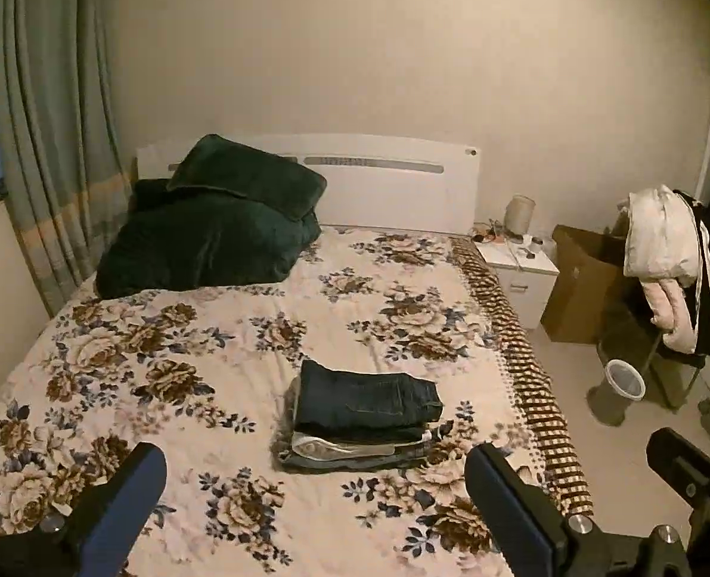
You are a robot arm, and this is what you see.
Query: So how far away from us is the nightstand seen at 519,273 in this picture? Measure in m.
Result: 1.78 m.
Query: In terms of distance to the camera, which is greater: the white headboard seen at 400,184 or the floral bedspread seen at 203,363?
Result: The white headboard.
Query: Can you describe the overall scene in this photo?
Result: It shows a bedroom with a large bed against a plain wall, with dark green cushions or bedding near its head and a pile of clothes on top. A curtain hangs on the left, while a small bedside cabinet, a cardboard box and a chair draped with clothes are on the right. Dark mechanical parts intrude at the bottom edge of the view.
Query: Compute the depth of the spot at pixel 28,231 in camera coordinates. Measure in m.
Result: 1.04 m.
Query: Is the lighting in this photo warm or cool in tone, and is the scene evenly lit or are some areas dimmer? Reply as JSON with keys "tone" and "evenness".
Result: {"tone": "warm", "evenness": "some areas dimmer"}
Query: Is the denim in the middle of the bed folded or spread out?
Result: The denim is folded and stacked in a pile.
